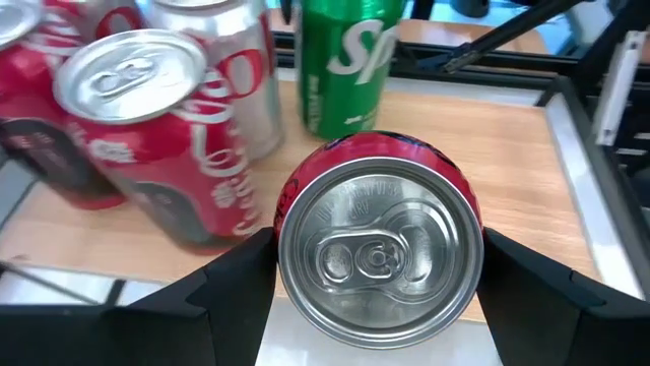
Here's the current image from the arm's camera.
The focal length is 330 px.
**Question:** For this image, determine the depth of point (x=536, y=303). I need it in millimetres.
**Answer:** About 61 mm

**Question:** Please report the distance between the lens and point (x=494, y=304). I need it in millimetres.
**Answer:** About 76 mm

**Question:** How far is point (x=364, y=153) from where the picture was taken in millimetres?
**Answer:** About 90 mm

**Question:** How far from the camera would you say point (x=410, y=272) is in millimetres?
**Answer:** About 89 mm

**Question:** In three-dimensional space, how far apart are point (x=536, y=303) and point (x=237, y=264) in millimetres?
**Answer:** About 64 mm

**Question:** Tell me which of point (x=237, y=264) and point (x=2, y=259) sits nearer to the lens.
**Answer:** Point (x=237, y=264)

